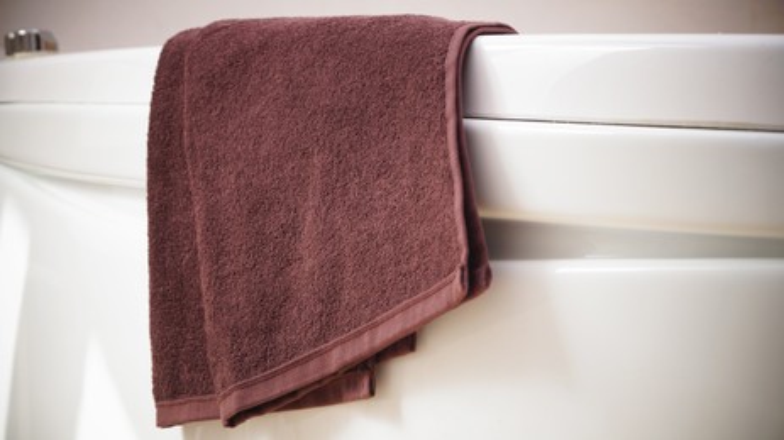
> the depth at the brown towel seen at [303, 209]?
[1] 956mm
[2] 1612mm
[1]
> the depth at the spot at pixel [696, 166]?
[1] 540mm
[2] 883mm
[2]
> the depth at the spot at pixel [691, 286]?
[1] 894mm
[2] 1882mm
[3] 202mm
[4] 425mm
[1]
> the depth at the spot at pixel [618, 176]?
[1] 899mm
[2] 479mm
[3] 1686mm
[1]
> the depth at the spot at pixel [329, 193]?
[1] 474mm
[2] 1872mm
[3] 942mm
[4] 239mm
[3]
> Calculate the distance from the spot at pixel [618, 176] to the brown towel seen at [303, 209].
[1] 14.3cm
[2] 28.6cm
[2]
